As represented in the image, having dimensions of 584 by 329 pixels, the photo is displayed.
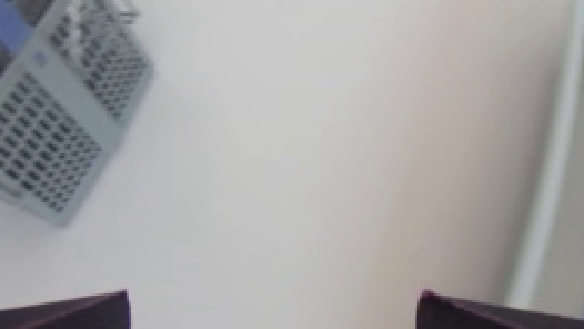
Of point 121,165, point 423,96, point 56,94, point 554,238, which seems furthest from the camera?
point 121,165

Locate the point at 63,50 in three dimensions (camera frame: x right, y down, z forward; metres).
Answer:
(-0.137, -0.070, 0.277)

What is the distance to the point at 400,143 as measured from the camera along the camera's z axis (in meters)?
0.301

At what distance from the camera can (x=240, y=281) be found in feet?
0.924

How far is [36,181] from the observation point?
0.290 metres

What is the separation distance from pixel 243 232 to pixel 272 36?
0.152 metres

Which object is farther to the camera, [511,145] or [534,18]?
[534,18]

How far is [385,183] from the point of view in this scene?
29.1 centimetres

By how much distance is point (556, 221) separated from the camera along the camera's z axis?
0.836ft

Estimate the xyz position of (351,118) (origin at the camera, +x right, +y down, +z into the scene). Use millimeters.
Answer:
(38, -29, 318)

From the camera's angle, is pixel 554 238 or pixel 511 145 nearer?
pixel 554 238

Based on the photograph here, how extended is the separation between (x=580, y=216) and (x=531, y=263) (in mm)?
77

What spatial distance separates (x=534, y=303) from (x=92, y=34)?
0.304 m

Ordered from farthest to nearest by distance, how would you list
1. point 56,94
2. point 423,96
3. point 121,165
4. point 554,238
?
point 121,165, point 423,96, point 56,94, point 554,238

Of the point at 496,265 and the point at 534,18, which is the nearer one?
the point at 496,265

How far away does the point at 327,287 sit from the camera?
269 mm

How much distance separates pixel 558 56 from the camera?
1.003 feet

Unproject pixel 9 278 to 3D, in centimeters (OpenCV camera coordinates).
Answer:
(-20.2, 8.2, 31.7)

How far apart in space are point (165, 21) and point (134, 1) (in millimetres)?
54

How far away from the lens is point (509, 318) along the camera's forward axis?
2.87 inches

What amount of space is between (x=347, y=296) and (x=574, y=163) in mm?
155

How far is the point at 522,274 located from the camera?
20.2 cm

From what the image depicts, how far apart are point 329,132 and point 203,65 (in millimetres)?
116
